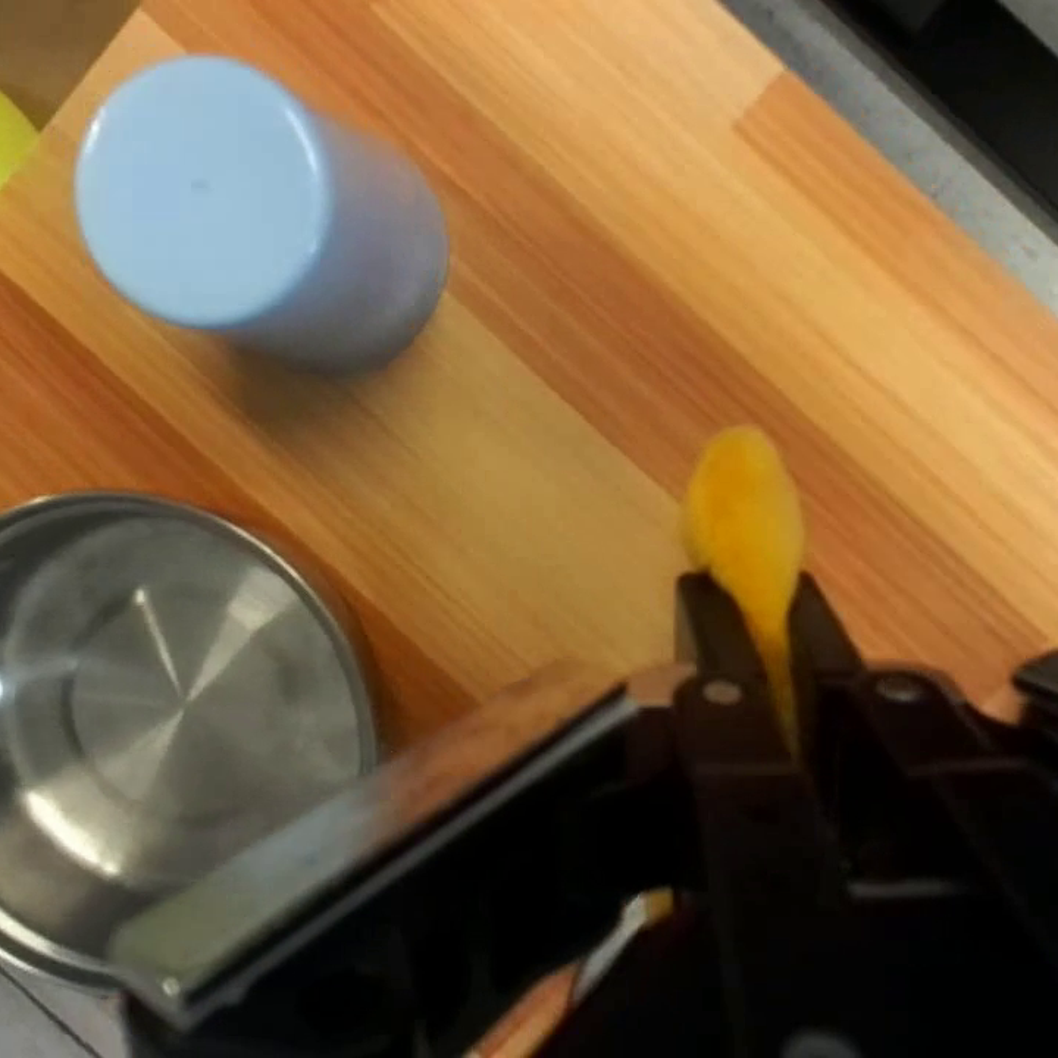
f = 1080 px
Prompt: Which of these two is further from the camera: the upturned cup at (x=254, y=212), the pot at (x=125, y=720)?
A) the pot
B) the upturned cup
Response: A

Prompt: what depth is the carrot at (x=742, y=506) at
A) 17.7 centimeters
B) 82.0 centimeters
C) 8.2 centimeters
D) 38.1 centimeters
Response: A

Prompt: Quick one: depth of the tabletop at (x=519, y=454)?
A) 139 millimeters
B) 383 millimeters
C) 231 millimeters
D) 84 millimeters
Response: C

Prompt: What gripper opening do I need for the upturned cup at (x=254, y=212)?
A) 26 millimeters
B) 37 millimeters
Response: B

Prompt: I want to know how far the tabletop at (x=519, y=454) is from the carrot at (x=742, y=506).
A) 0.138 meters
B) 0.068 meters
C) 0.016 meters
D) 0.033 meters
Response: B

